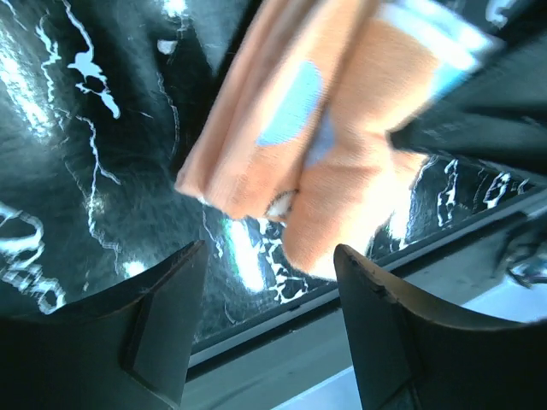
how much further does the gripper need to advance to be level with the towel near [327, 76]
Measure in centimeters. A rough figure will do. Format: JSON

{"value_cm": 6}

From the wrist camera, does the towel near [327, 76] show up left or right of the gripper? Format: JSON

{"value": "right"}

